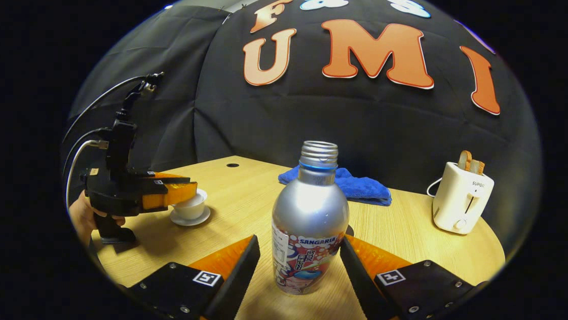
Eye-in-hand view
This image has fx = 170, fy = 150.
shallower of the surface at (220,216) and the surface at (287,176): the surface at (220,216)
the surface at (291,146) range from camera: 25.3 in
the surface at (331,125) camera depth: 21.0 in
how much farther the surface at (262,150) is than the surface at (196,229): 18.5 in
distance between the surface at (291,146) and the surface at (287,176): 7.0 in
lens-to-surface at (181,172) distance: 21.9 in
